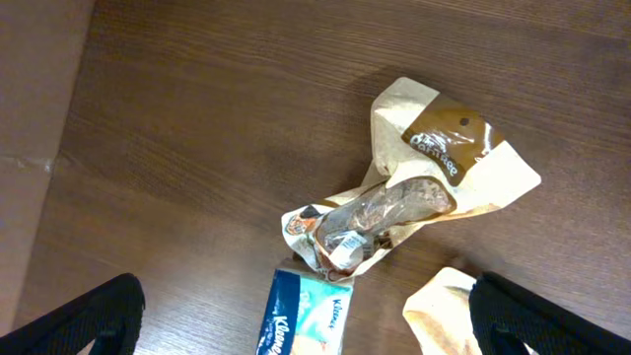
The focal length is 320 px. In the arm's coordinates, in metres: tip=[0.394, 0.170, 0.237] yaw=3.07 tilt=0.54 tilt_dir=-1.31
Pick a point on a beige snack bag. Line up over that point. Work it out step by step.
Beige snack bag: at (455, 172)
Where the gripper would land: (356, 227)
Error right in the image ~ 0.089 m
Error up in the image ~ 0.051 m
Image right, in the arm's axes = (cos(yaw), sin(yaw)) = (cos(3.07), sin(3.07)) = (-0.997, 0.072)
Image up, in the arm's axes = (-sin(yaw), cos(yaw)) = (-0.072, -0.997)
Move = error right * image right + error up * image up = 0.089 * (-0.997, 0.072) + 0.051 * (-0.072, -0.997) = (-0.092, -0.044) m
New position = tip + move = (0.394, 0.170) + (-0.092, -0.044) = (0.302, 0.126) m
Distance to move = sqrt((-0.092)**2 + (-0.044)**2) = 0.102 m
Lined up before moving (within 0.02 m)? 0.102 >= 0.02, so no
